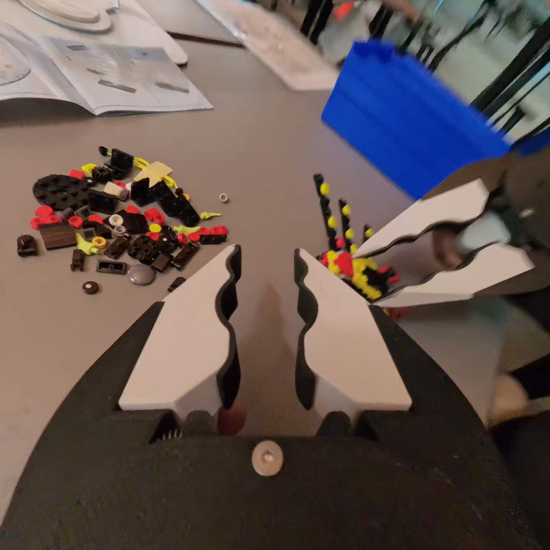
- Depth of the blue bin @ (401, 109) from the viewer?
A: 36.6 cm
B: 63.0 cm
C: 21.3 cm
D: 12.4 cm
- A: 36.6 cm
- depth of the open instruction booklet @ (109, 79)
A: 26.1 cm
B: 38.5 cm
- A: 26.1 cm
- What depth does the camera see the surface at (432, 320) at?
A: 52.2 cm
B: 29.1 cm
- B: 29.1 cm
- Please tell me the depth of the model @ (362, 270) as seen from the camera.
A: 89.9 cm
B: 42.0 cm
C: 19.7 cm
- C: 19.7 cm
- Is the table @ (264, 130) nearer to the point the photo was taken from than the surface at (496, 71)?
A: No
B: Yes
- B: Yes
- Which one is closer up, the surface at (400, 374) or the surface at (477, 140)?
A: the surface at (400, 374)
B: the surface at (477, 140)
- A: the surface at (400, 374)
